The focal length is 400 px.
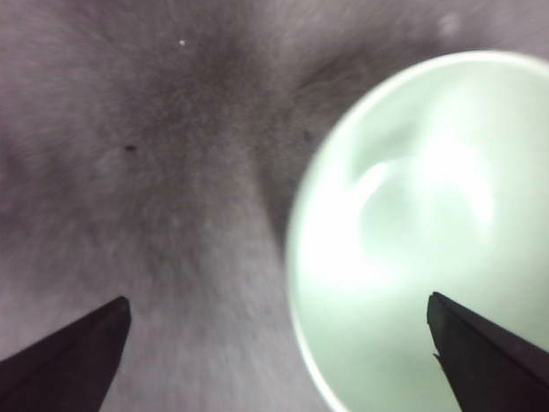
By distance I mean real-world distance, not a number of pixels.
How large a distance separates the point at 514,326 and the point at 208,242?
139 mm

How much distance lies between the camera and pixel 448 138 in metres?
0.163

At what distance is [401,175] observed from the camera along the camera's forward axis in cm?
17.2

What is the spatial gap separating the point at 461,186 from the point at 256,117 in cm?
9.3

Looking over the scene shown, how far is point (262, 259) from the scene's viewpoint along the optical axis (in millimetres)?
174

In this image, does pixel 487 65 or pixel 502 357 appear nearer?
pixel 502 357

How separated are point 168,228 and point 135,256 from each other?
1.7 cm

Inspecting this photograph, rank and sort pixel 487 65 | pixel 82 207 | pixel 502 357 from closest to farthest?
1. pixel 502 357
2. pixel 487 65
3. pixel 82 207

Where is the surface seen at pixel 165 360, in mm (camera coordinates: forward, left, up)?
(170, 46, -65)

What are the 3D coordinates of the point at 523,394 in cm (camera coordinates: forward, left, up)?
(7.9, -4.9, -3.7)

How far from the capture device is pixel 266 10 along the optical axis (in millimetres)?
168

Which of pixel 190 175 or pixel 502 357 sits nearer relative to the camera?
pixel 502 357

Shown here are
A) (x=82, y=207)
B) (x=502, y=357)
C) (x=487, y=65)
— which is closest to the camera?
(x=502, y=357)

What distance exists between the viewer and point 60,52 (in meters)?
0.156

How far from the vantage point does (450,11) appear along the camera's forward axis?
18.1 centimetres

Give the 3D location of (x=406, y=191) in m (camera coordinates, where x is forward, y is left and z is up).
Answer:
(0.174, -0.057, 0.006)

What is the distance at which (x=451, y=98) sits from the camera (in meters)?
0.142

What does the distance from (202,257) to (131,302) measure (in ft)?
0.110

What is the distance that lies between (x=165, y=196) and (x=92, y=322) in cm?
7.0

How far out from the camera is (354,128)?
5.19 inches

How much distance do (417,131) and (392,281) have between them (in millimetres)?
64

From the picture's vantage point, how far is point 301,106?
0.172 meters
